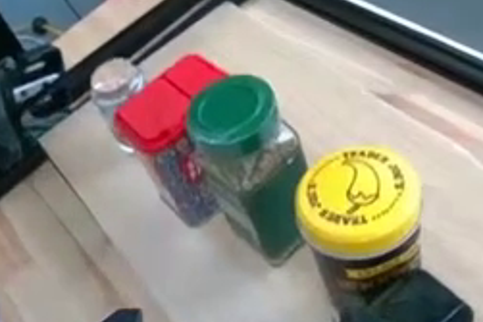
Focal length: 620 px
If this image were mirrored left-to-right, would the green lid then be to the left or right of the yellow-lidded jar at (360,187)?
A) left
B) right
B

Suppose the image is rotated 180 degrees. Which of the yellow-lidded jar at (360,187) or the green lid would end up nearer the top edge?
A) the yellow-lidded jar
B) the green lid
A

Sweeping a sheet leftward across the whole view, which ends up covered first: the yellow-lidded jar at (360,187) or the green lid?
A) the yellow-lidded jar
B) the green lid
A

